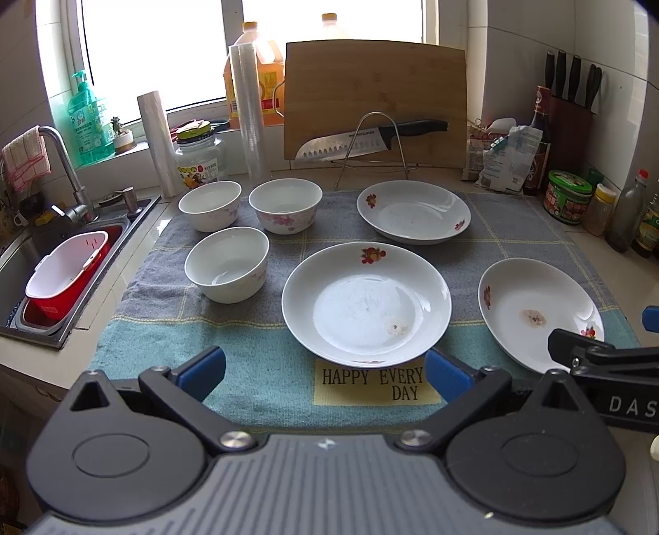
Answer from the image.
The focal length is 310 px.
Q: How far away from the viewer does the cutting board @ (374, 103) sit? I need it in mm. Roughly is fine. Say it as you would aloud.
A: Five hundred ten millimetres
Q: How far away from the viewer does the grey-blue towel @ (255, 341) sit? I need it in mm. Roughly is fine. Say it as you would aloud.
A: Three hundred twenty-five millimetres
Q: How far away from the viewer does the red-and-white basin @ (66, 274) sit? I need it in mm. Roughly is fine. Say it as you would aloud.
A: Four hundred ninety-five millimetres
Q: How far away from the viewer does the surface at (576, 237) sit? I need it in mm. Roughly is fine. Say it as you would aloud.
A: Four hundred forty-five millimetres
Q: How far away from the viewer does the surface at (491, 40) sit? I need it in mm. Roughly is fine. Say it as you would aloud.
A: Four hundred thirty-eight millimetres
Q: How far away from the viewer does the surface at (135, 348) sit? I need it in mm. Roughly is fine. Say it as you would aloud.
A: Three hundred seventeen millimetres
